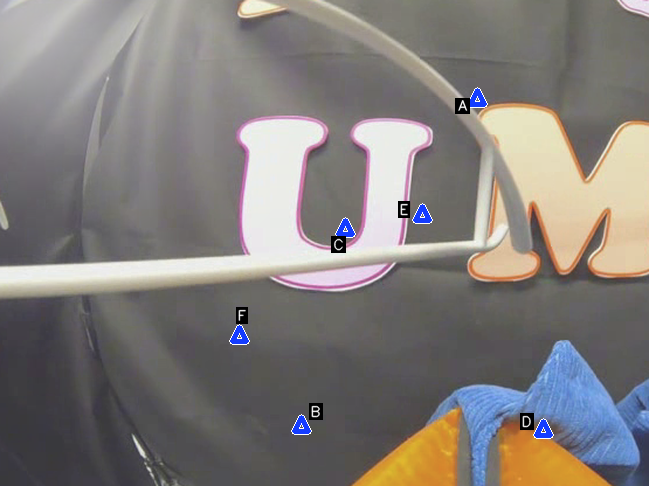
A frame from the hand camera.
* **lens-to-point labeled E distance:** 57.6 cm
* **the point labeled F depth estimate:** 64.0 cm
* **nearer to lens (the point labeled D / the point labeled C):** The point labeled D
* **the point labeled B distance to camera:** 62.3 cm
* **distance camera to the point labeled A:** 51.2 cm
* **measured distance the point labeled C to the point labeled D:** 52.6 cm
